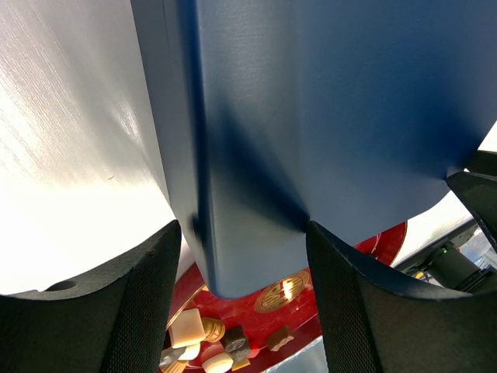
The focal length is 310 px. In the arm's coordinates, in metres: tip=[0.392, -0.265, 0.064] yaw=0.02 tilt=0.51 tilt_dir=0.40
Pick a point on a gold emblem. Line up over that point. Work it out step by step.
Gold emblem: at (278, 294)
Where the gripper would land: (242, 225)
Gap right in the image: about 0.068 m
Gap up in the image: about -0.192 m
Image right, in the arm's axes = (cos(yaw), sin(yaw)) = (cos(0.02), sin(0.02)) = (1.000, 0.020)
Image up, in the arm's axes = (-sin(yaw), cos(yaw)) = (-0.020, 1.000)
Move = gap right * image right + gap up * image up = 0.068 * (1.000, 0.020) + (-0.192) * (-0.020, 1.000) = (0.072, -0.191) m
Target = tip + move = (0.392, -0.265) + (0.072, -0.191) = (0.464, -0.456) m
Length of the move = sqrt(0.072^2 + (-0.191)^2) = 0.204 m
Lined up before the move (within 0.02 m)? 0.204 >= 0.02, so no
